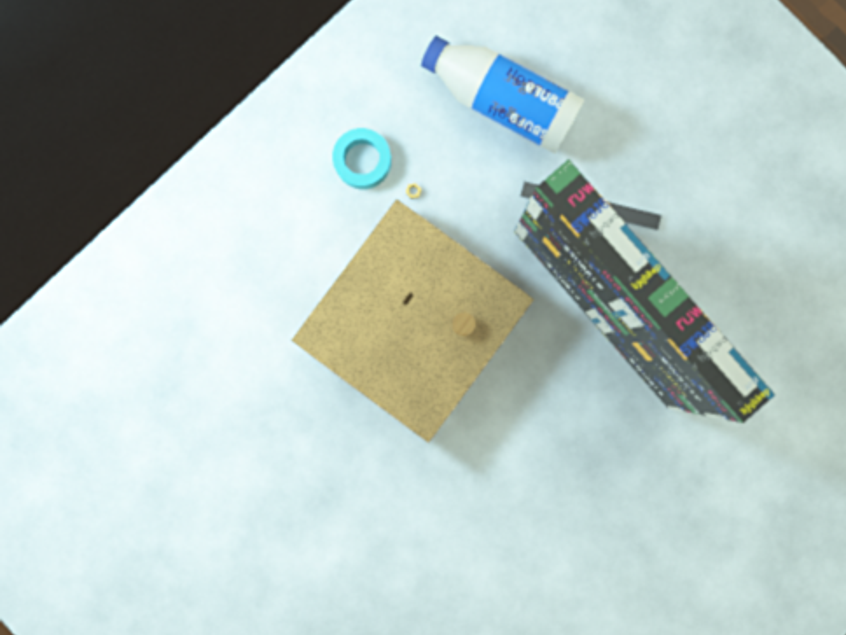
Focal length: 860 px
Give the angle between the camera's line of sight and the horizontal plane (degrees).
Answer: 86 deg
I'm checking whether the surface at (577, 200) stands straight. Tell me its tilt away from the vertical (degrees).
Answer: 90 deg
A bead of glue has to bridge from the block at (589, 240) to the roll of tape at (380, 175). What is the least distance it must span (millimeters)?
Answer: 124 mm
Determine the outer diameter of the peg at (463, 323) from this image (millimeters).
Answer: 19 mm
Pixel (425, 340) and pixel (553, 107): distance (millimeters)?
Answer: 224 mm
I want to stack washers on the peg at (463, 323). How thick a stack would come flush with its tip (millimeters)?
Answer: 12 mm
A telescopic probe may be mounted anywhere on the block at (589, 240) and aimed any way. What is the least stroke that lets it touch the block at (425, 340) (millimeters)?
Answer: 32 mm
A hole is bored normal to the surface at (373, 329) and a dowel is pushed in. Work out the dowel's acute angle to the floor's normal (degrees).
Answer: 0 deg
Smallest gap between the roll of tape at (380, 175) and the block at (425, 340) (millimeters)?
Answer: 28 mm
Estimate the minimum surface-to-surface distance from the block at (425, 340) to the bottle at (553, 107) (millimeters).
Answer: 105 mm
